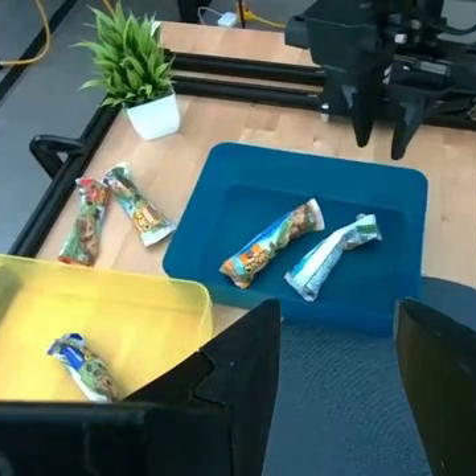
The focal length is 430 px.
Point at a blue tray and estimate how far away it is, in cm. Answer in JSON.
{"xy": [259, 180], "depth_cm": 55.2}
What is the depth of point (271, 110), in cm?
64.0
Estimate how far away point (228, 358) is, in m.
0.072
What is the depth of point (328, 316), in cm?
42.4
